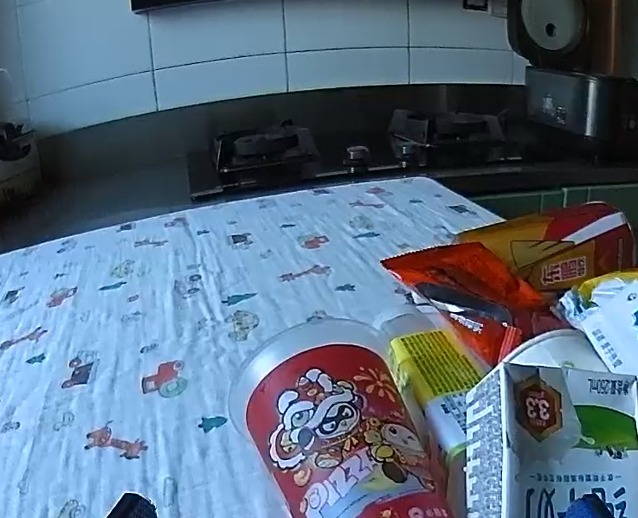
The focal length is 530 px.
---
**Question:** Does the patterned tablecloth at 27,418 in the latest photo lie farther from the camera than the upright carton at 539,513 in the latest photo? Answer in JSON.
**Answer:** {"value": true}

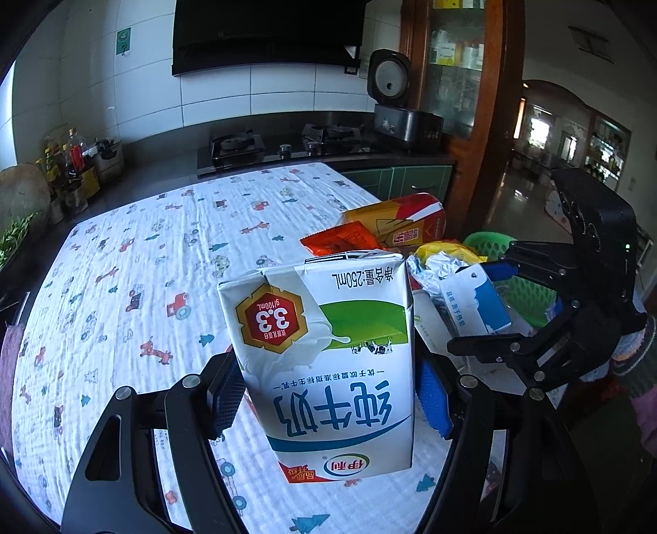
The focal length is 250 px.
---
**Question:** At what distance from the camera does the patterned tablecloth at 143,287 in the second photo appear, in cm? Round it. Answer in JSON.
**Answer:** {"value_cm": 29}

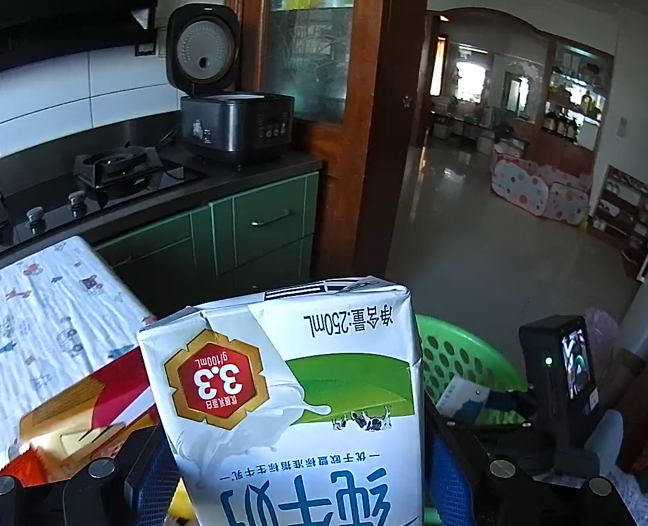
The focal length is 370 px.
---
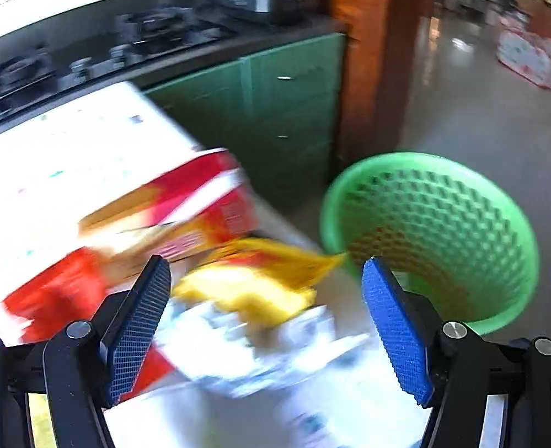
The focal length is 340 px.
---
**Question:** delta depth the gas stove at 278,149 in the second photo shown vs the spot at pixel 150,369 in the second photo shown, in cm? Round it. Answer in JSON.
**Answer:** {"value_cm": 68}

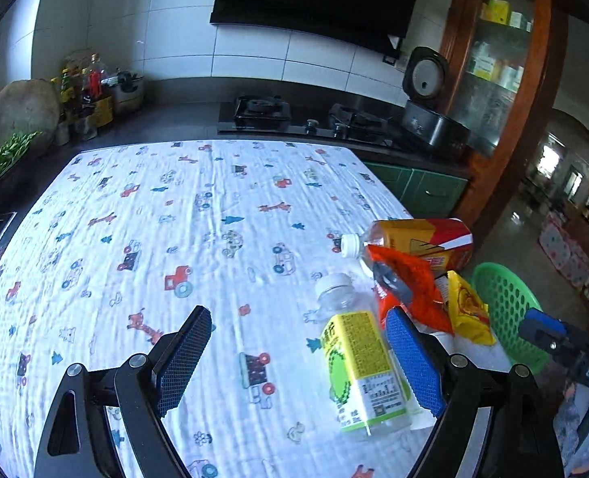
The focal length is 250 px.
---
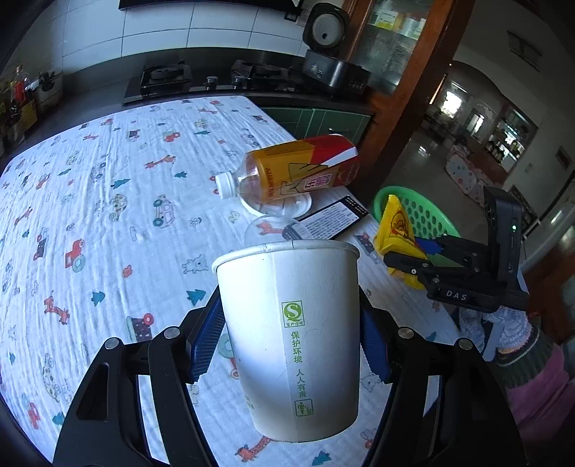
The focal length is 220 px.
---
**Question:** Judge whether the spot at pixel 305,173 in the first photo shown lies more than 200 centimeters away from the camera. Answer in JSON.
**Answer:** {"value": false}

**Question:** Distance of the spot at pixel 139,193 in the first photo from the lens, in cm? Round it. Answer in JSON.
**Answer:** {"value_cm": 97}

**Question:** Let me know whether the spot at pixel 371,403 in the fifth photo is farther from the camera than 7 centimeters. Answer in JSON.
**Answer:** {"value": true}

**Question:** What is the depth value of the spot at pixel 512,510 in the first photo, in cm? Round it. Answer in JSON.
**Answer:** {"value_cm": 16}

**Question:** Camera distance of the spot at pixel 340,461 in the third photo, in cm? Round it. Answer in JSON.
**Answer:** {"value_cm": 8}

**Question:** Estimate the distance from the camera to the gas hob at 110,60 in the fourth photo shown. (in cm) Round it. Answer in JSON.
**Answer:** {"value_cm": 72}

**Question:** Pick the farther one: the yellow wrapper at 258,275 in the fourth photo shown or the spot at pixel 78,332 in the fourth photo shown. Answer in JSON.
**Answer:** {"value": "yellow wrapper at 258,275 in the fourth photo shown"}

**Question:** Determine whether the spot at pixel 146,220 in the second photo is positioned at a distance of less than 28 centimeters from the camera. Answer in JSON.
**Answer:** {"value": false}

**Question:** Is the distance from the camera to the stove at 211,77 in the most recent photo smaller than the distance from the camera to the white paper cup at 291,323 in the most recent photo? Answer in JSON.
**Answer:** {"value": false}

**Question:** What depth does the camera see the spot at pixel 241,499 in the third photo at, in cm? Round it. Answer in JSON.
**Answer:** {"value_cm": 8}

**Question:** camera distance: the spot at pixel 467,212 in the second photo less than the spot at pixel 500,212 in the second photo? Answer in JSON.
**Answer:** {"value": true}

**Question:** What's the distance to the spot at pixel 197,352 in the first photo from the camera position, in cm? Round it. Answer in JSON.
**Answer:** {"value_cm": 41}

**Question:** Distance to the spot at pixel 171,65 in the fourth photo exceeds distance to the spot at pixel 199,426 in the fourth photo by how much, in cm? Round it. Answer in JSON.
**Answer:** {"value_cm": 48}

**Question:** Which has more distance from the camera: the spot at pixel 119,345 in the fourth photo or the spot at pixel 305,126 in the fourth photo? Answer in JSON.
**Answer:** {"value": "spot at pixel 305,126 in the fourth photo"}

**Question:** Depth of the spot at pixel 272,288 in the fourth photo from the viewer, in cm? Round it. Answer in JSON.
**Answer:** {"value_cm": 21}

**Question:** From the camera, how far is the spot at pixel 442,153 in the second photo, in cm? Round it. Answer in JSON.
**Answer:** {"value_cm": 109}

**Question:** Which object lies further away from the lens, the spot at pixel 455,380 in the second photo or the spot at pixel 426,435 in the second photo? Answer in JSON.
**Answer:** {"value": "spot at pixel 426,435 in the second photo"}

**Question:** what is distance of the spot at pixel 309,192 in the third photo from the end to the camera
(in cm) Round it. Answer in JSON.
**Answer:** {"value_cm": 142}

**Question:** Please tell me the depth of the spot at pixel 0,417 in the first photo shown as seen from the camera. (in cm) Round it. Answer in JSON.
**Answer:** {"value_cm": 35}

